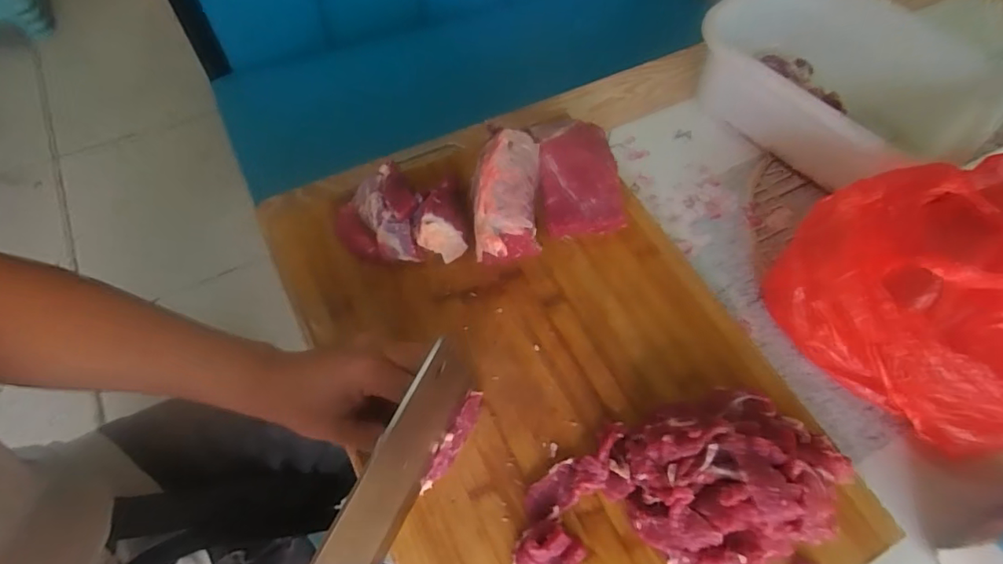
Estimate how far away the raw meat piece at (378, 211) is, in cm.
49.7
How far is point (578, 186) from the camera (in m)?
0.488
